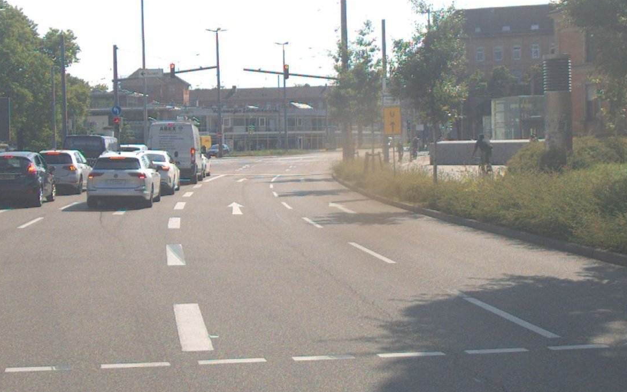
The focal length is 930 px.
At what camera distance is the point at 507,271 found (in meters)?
12.1

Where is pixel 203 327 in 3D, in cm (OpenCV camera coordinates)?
(-96, 109, 808)

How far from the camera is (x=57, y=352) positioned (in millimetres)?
7070

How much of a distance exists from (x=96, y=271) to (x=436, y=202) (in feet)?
42.3

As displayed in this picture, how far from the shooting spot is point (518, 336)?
7.79m

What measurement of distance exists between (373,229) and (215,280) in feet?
25.0

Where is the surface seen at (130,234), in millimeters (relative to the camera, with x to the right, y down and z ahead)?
(-3368, 676, 16925)

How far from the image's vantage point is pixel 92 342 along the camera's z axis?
7434 mm

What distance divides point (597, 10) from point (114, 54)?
44.5 meters

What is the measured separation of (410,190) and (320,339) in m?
18.5

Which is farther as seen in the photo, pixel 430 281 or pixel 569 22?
pixel 569 22

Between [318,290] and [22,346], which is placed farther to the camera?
[318,290]

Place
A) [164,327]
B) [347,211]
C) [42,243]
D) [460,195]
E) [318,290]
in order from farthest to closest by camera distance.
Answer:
[347,211] > [460,195] > [42,243] > [318,290] > [164,327]

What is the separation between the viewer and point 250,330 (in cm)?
802

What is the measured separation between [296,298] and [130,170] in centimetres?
1511

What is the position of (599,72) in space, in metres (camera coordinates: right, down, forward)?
(4.04, -1.68, 13.30)

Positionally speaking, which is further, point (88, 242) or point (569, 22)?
point (88, 242)

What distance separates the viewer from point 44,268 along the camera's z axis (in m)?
11.8

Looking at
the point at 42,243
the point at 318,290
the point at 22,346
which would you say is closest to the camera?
the point at 22,346

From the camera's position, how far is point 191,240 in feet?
51.7

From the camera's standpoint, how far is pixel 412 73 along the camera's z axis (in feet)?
78.5

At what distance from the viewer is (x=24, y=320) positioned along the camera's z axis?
835cm

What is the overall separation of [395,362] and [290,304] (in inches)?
100.0
